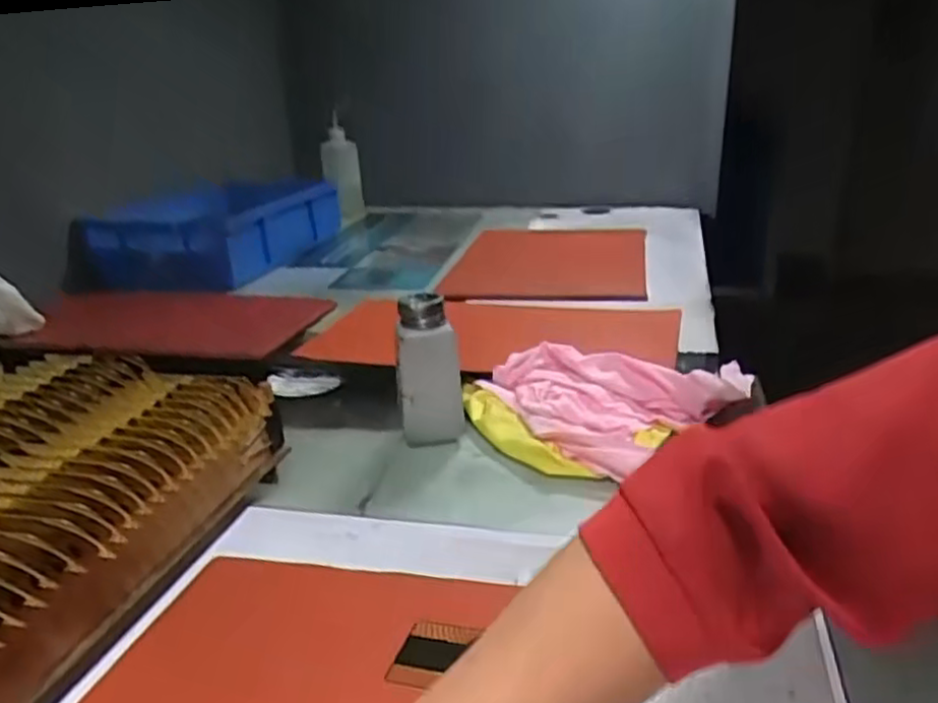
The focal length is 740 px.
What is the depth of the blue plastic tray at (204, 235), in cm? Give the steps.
Endpoints: (67, 247), (339, 229)
Real span ≈ 44.0 cm
Span in the image = √((339 − 67)² + (247 − 229)²) = 273 px
Distance = focal length × real span ÷ span in the image = 740 × 44.0 ÷ 273 = 119.3 cm
